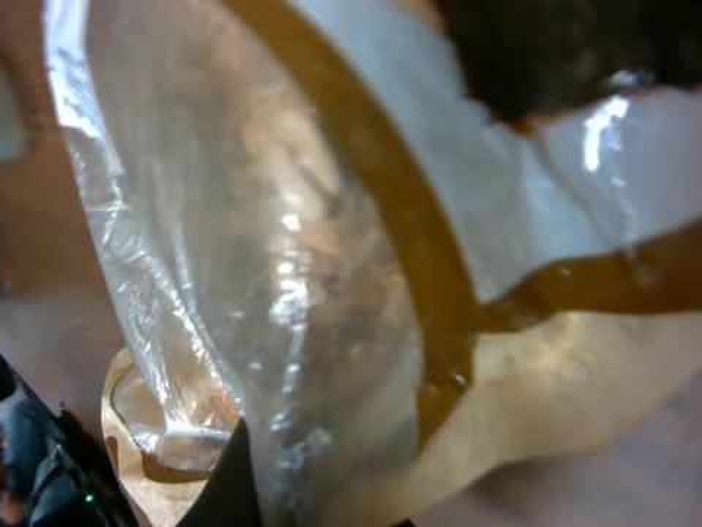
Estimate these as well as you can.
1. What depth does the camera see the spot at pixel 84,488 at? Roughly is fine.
18 inches or so.
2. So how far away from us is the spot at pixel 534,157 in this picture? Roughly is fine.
The spot at pixel 534,157 sits about 4 inches away.
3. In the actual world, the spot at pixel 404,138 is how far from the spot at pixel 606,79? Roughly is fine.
Approximately 2 inches.
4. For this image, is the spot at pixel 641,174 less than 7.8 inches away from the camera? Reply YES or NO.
YES
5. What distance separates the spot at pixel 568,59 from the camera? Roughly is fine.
Roughly 4 inches.
